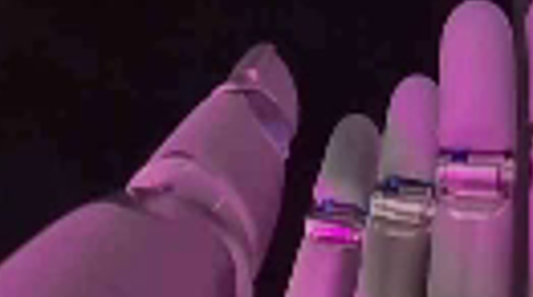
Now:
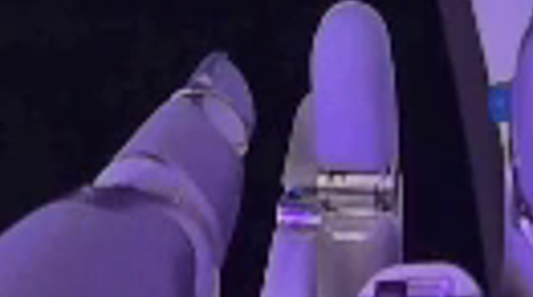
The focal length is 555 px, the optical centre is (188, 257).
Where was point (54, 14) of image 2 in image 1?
out of view
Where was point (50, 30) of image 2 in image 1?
out of view
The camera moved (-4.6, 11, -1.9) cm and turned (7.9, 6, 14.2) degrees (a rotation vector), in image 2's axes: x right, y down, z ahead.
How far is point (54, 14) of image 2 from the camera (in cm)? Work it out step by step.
Same point in image 1: out of view, so can't triangulate
Depth: about 97.5 cm
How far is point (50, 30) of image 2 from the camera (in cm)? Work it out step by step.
Same point in image 1: out of view, so can't triangulate
Depth: about 97.1 cm
